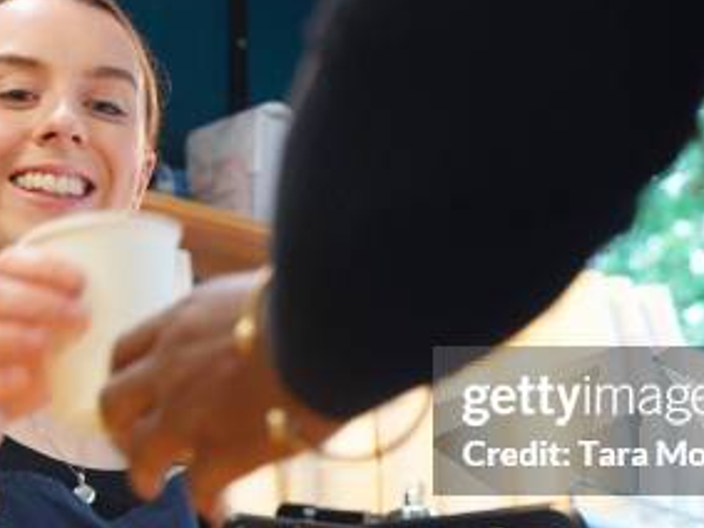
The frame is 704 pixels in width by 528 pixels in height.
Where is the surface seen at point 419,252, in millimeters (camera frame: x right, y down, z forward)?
(28, -5, 829)

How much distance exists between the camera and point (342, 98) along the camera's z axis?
821 millimetres

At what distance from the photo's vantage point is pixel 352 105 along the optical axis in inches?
32.2

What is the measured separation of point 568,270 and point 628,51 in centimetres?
10

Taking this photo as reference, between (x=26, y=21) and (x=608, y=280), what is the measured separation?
179 cm

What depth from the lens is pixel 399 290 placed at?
2.75 ft

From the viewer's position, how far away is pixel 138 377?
96 cm

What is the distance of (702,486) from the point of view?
11.2 feet

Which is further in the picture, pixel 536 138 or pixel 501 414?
pixel 501 414

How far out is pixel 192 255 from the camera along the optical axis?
367 centimetres

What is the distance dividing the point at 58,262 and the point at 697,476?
252 centimetres

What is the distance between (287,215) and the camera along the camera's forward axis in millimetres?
840

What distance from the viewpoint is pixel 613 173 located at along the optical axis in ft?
2.80

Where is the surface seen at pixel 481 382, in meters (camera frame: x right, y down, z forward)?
(0.22, 0.20, 3.41)

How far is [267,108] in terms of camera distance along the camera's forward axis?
373 cm

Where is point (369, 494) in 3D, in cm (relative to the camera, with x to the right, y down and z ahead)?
(3, 42, 370)

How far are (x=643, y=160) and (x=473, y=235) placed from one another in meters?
0.09

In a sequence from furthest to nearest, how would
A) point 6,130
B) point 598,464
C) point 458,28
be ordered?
point 598,464 → point 6,130 → point 458,28

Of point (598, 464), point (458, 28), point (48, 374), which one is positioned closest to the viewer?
point (458, 28)

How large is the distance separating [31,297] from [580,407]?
8.46 ft

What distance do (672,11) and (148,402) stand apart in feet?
1.01

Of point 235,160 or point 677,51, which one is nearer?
point 677,51

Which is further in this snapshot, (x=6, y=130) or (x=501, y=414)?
(x=501, y=414)
